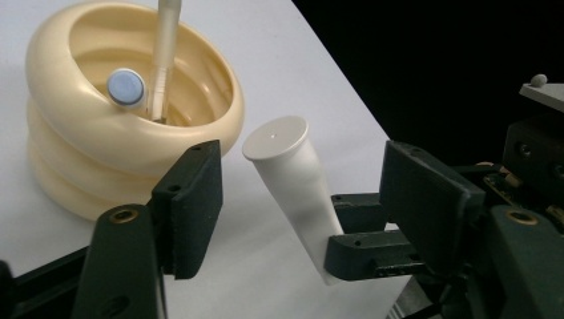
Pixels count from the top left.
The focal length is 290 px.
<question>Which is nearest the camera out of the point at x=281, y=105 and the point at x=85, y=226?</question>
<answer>Of the point at x=281, y=105 and the point at x=85, y=226, the shallower in depth is the point at x=85, y=226.</answer>
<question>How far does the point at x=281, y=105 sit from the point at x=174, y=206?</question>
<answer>The distance from the point at x=174, y=206 to the point at x=281, y=105 is 0.302 meters.</answer>
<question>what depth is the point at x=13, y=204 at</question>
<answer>By my estimate, the point at x=13, y=204 is 0.160 meters from the camera.</answer>
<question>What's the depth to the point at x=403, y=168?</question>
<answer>Measured from the camera, the point at x=403, y=168 is 0.093 meters away.</answer>
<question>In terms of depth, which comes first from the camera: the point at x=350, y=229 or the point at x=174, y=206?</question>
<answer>Between the point at x=350, y=229 and the point at x=174, y=206, the one more in the foreground is the point at x=174, y=206.</answer>
